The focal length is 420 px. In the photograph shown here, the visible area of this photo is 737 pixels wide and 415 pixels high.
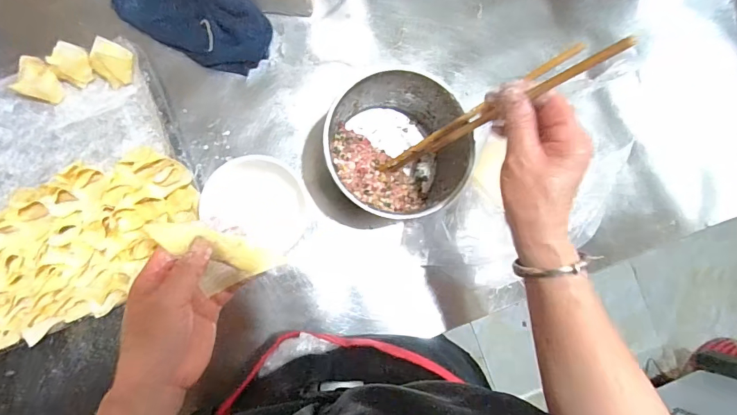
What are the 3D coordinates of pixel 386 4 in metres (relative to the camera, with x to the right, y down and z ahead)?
(0.023, -0.262, 0.546)

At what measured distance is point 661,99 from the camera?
27.78 inches

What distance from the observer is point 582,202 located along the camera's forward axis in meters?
0.501

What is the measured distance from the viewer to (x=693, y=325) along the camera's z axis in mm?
1588

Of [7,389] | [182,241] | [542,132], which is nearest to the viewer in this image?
[542,132]

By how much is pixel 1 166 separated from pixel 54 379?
0.243 m

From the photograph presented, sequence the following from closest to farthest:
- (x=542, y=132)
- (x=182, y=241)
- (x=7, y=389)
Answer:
1. (x=542, y=132)
2. (x=182, y=241)
3. (x=7, y=389)

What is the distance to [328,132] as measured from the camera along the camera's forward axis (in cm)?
42.4

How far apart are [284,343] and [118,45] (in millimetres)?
376

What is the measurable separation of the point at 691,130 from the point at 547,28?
13.56 inches

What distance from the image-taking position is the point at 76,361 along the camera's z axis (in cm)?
47.0

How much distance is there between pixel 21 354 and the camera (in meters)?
0.454

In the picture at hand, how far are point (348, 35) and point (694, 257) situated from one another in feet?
5.035

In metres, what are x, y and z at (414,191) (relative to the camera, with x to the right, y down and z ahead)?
(0.054, -0.019, 0.497)

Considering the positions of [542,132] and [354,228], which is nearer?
[542,132]

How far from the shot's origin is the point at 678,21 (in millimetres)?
658

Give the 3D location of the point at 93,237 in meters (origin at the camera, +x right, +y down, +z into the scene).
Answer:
(-0.296, 0.032, 0.454)

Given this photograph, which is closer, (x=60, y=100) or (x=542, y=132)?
(x=542, y=132)

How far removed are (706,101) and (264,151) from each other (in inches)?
26.83

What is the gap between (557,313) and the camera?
0.323 meters

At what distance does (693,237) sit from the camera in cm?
145.0

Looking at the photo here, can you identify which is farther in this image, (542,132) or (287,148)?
(287,148)

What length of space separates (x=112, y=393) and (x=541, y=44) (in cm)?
58.3
